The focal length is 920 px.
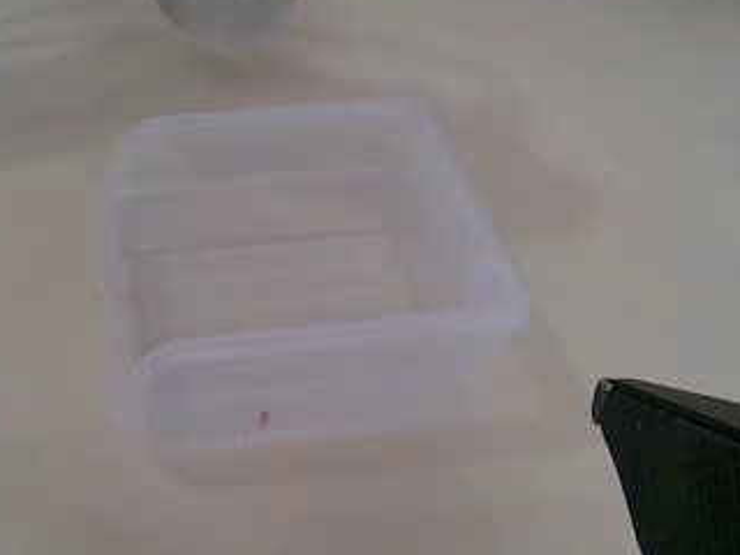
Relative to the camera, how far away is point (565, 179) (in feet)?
1.208

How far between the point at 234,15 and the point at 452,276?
0.119 m

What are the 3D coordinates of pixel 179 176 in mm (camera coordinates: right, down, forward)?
(-64, -34, 303)

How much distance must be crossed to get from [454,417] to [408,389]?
2.1 cm

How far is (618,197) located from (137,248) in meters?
0.180

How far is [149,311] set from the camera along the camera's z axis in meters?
0.288

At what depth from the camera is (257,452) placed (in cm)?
25.3

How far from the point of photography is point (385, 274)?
313mm

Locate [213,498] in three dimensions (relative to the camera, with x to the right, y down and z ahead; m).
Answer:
(-0.041, 0.059, 0.239)

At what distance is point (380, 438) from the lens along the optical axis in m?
0.261

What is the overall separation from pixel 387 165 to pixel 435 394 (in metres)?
0.095

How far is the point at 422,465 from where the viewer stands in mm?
253

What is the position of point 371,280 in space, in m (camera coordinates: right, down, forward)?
(0.000, 0.001, 0.310)

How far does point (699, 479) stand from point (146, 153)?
0.234m

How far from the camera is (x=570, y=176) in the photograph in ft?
1.213

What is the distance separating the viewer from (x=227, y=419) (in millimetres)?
248

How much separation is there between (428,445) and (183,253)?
0.108 meters

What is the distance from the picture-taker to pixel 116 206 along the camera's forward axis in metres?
0.293
